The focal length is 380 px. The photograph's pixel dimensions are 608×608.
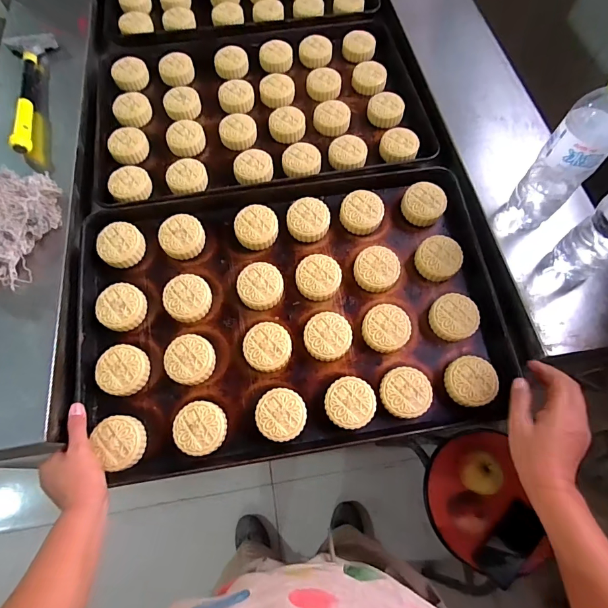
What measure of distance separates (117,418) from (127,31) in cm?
81.5

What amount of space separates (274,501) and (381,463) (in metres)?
0.377

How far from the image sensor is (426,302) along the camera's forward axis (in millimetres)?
584

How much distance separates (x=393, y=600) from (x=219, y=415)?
0.939 ft

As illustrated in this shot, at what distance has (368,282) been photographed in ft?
1.858

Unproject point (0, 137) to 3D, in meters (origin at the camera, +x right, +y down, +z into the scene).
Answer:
(-0.563, -0.309, 0.710)

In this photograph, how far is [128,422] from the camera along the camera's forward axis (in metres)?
0.505

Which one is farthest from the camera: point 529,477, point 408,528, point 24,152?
point 408,528

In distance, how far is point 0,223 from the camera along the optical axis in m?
0.550

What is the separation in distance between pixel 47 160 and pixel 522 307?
0.830 meters

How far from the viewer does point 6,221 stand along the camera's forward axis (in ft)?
1.810

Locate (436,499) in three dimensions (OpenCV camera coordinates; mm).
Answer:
(289, 425, 838)

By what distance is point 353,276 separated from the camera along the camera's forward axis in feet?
1.938

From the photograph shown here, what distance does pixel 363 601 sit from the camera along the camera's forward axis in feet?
0.957

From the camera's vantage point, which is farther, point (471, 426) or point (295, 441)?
point (471, 426)

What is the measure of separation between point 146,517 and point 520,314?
114.5 centimetres

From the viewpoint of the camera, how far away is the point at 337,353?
1.748 ft

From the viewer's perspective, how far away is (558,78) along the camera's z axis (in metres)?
1.330

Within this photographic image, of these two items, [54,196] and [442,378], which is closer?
[442,378]

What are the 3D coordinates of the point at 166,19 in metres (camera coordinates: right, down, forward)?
(-0.297, -0.614, 0.824)

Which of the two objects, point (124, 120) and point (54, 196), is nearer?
point (54, 196)

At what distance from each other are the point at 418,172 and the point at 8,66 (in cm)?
81.5

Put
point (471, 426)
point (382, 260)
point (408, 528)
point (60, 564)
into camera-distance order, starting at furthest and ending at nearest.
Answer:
point (408, 528), point (471, 426), point (382, 260), point (60, 564)
